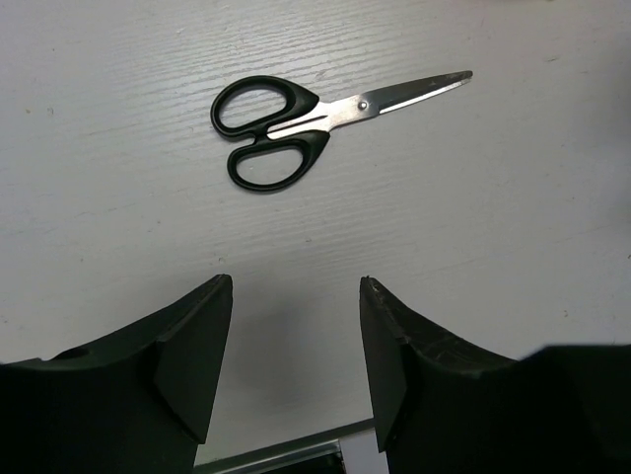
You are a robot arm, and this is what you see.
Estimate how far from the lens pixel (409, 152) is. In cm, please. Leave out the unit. 23.8
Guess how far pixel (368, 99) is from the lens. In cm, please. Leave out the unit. 22.8
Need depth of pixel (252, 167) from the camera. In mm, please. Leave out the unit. 229
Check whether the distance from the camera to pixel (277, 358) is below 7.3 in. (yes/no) no
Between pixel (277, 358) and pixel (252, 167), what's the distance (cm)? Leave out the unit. 12.3
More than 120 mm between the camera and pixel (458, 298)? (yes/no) yes
